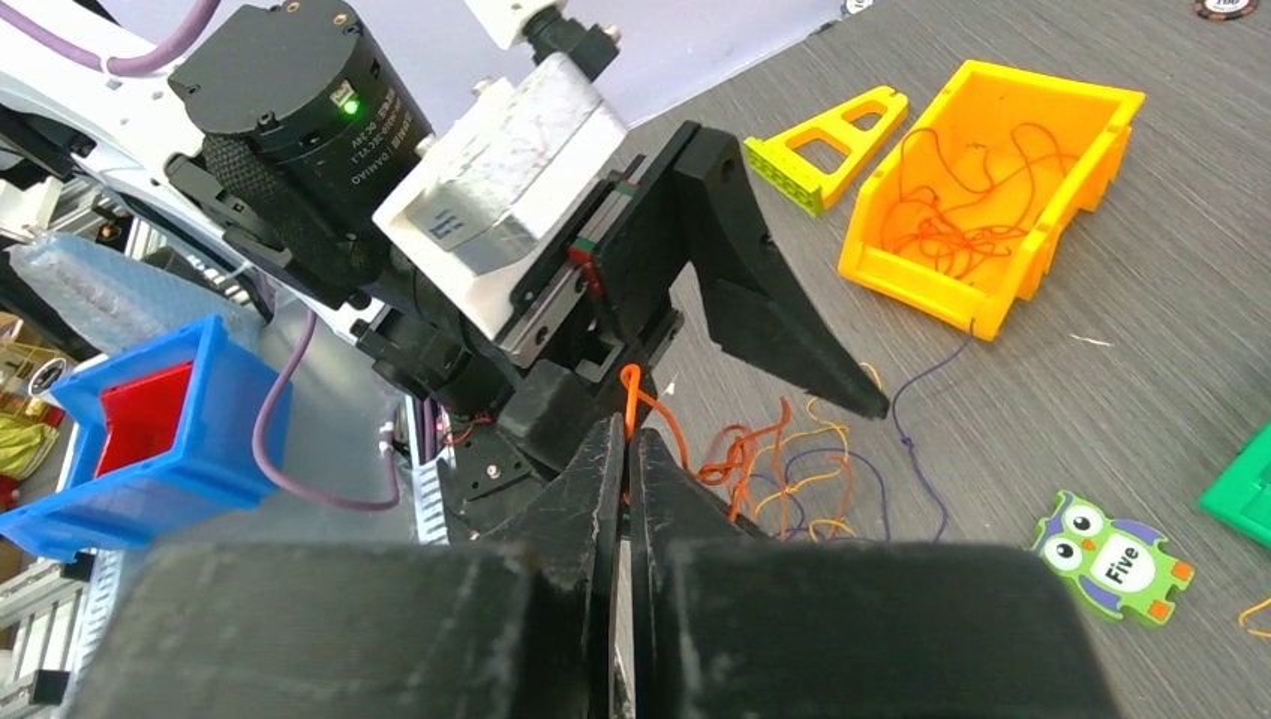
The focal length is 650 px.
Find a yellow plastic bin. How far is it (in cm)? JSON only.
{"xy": [1003, 161], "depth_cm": 50.8}
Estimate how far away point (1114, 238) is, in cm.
45.4
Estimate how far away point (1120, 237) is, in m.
0.453
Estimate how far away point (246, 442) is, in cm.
59.0
